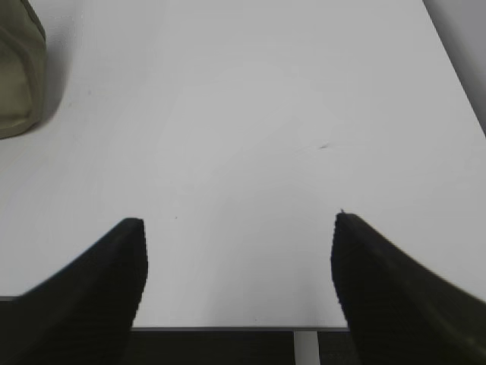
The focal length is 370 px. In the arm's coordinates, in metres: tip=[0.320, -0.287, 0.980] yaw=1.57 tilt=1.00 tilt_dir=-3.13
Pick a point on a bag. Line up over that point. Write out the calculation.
Bag: pixel (16, 75)
Spot straight below the gripper: (243, 336)
Error right in the image ~ -0.172 m
Error up in the image ~ 0.178 m
Image right, in the arm's axes = (cos(yaw), sin(yaw)) = (cos(1.57), sin(1.57)) = (0.001, 1.000)
Image up, in the arm's axes = (-sin(yaw), cos(yaw)) = (-1.000, 0.001)
Move = error right * image right + error up * image up = -0.172 * (0.001, 1.000) + 0.178 * (-1.000, 0.001) = (-0.178, -0.172) m
New position = tip + move = (0.320, -0.287) + (-0.178, -0.172) = (0.142, -0.459) m
Distance to move = sqrt((-0.178)**2 + (-0.172)**2) = 0.248 m
Lined up to begin with (within 0.02 m)? 0.248 >= 0.02, so no
